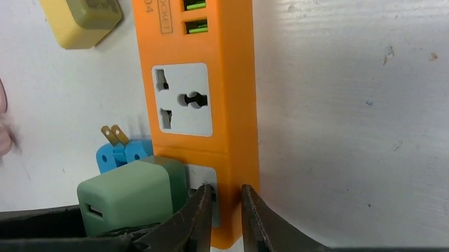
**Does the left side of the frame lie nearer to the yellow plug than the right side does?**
yes

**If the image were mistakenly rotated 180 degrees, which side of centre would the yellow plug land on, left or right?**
right

